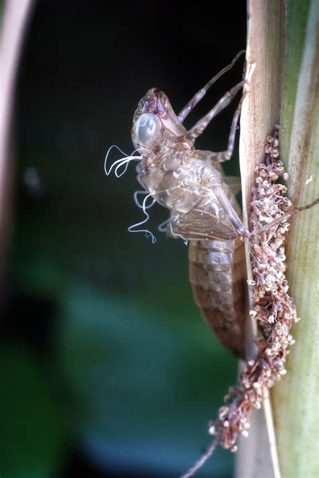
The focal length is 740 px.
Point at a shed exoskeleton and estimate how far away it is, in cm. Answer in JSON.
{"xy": [196, 202], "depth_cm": 9.6}
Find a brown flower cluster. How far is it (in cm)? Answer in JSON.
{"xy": [265, 298], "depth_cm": 8.2}
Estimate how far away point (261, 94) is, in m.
0.077
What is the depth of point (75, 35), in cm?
12.7
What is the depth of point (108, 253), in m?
0.126
